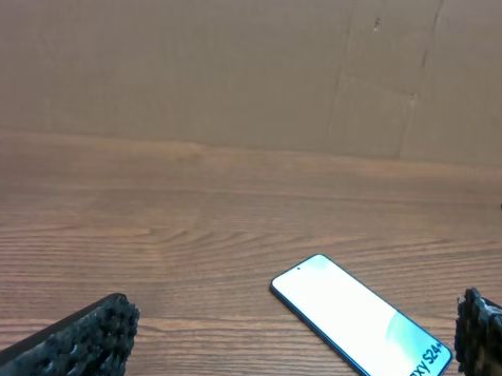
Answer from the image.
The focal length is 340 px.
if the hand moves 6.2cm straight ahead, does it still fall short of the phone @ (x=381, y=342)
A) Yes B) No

A

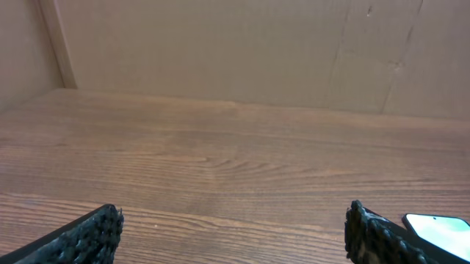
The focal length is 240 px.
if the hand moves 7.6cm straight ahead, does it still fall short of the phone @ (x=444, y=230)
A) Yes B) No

A

